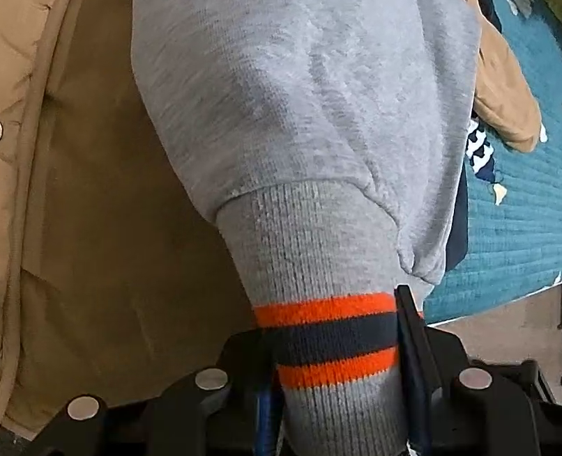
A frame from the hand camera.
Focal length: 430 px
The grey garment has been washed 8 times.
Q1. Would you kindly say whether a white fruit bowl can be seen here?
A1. No, there is no fruit bowl in view.

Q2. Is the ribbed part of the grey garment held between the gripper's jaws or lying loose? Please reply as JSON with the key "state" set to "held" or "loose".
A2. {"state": "held"}

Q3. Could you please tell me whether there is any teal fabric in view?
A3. Yes, there is teal fabric on the right side of the photo.

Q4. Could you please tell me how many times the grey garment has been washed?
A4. 8 times

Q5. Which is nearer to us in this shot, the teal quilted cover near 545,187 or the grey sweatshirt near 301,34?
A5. grey sweatshirt

